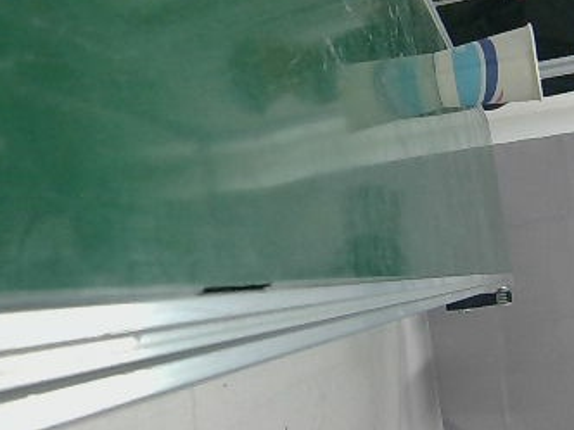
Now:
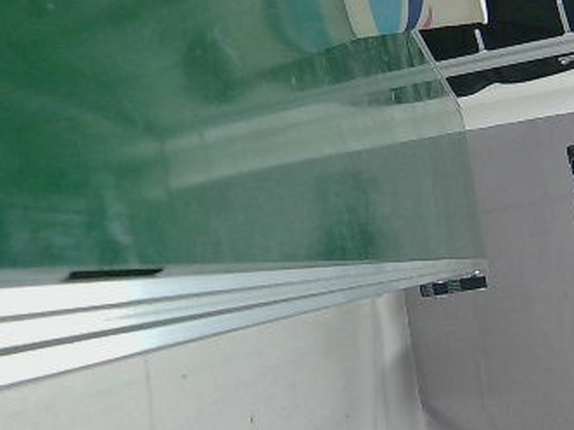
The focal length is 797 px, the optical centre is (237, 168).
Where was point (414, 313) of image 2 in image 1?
[436, 327]
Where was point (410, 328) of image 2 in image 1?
[432, 342]
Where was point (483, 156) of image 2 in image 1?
[508, 171]
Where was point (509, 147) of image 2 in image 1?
[534, 163]
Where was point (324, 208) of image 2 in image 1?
[383, 224]
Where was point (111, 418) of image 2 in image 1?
[157, 426]
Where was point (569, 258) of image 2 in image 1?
out of view
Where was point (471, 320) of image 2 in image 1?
[494, 335]
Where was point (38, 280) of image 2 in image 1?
[177, 294]
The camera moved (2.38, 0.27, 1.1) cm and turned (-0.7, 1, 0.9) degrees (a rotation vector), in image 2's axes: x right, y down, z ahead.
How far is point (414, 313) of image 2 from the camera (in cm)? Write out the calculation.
Match in image 1: (436, 327)
Lens distortion: small
Corrected for the turn = (436, 327) rotated by (0.7, -1, -0.9) degrees = (423, 313)
Parallax in x = 423 - 414 = 9 px, too small to triangulate
Estimated depth: about 167.9 cm
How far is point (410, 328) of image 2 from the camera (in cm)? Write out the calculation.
Match in image 1: (432, 342)
Lens distortion: small
Corrected for the turn = (432, 342) rotated by (0.7, -1, -0.9) degrees = (419, 328)
Parallax in x = 419 - 410 = 9 px, too small to triangulate
Estimated depth: about 167.9 cm
